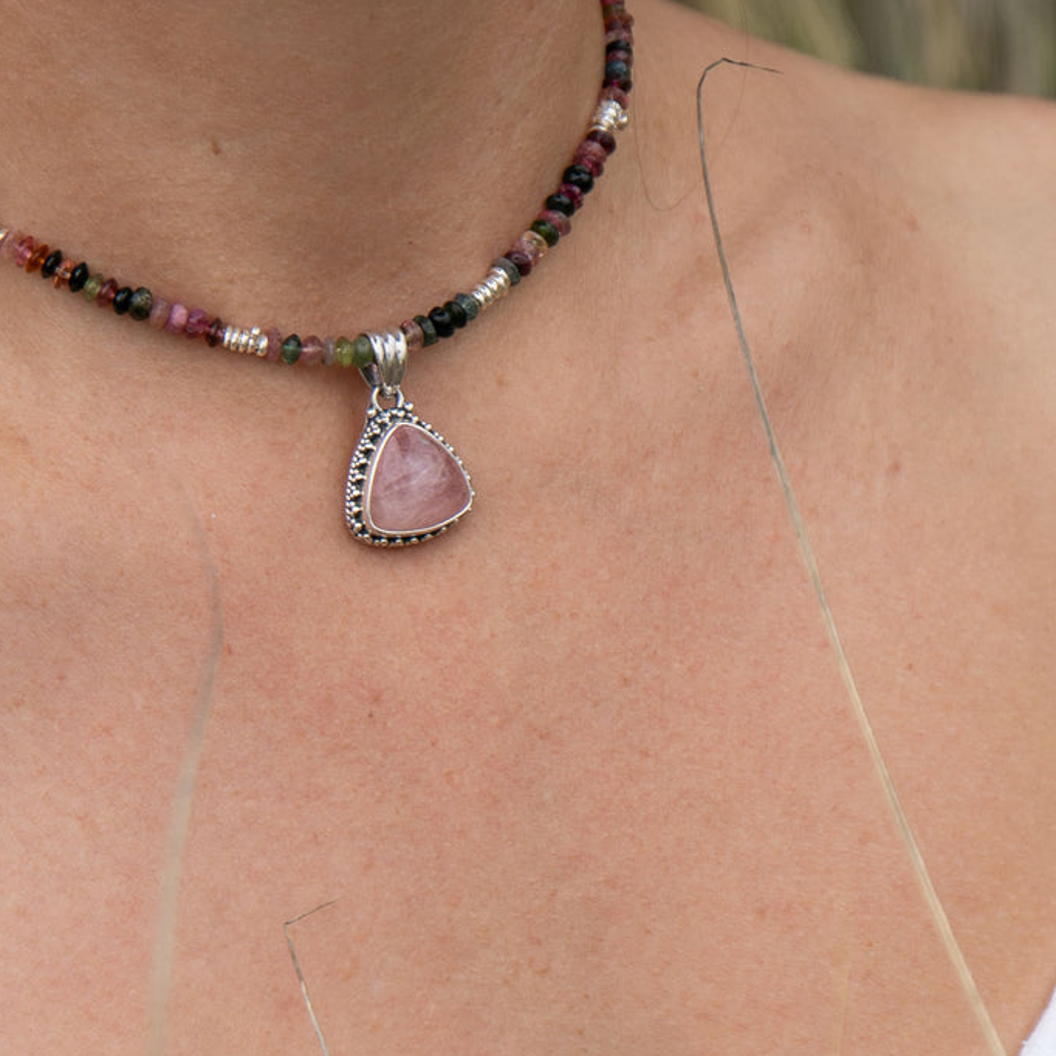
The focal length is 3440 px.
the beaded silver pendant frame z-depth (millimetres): 500
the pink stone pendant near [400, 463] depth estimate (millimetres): 500
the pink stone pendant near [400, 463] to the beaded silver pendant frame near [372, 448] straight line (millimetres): 5
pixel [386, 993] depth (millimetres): 478
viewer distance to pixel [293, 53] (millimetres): 481
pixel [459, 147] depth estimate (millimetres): 503
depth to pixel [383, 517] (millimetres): 500
